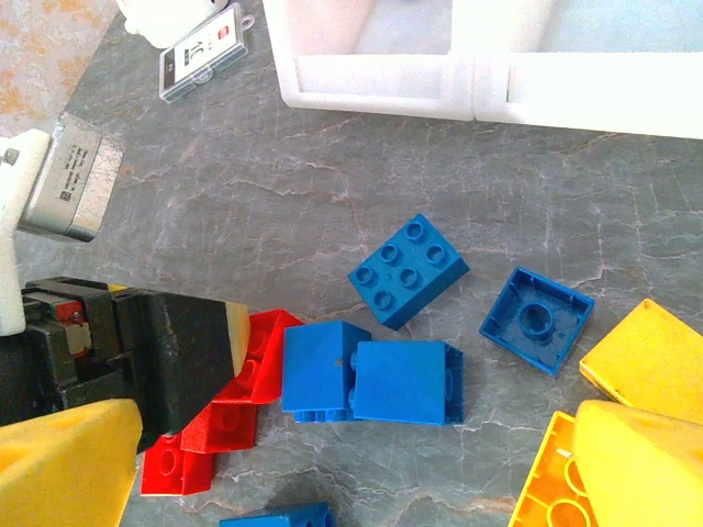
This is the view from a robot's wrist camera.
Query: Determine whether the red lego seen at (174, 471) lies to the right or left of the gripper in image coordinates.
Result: Left.
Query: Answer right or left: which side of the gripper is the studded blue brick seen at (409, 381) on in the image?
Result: Right.
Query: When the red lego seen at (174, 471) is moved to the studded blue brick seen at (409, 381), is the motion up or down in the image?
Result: Up.
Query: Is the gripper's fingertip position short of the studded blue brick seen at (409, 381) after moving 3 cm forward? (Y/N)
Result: Y.
